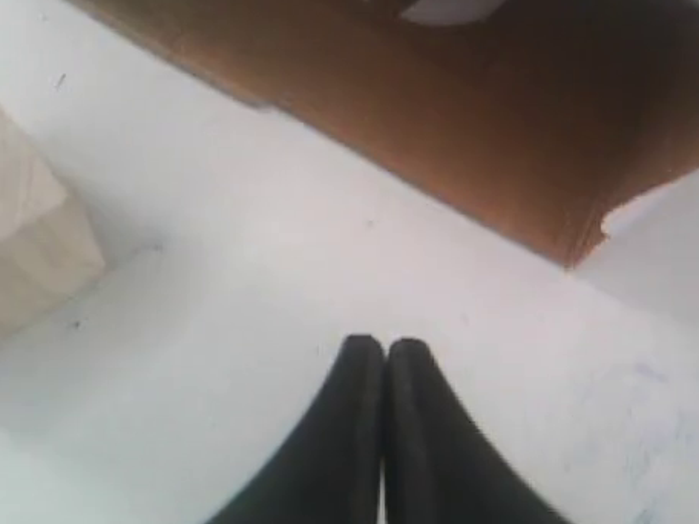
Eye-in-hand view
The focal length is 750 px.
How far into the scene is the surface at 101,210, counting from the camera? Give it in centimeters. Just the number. 27.5
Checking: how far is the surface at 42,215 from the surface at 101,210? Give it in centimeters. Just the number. 7.9
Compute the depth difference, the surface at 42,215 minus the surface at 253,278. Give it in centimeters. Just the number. -7.5
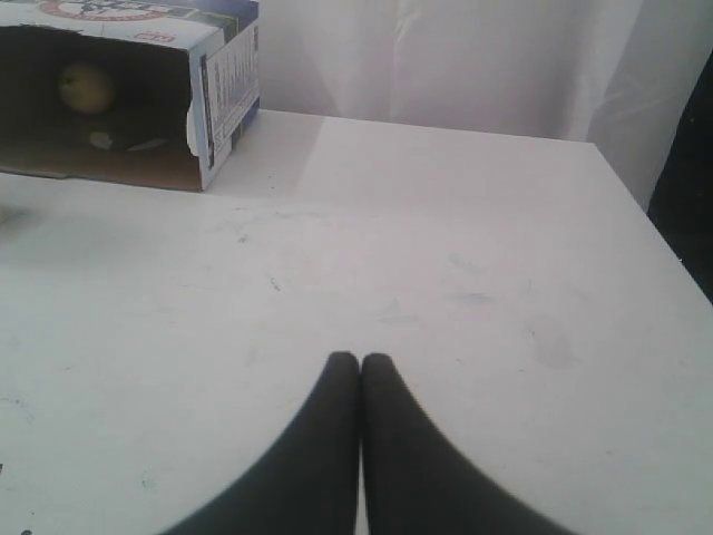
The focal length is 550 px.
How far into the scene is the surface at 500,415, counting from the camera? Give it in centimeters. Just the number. 33.4
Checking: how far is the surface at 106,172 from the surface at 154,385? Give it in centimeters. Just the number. 29.1
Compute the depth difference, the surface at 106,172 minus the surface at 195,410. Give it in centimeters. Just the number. 22.6
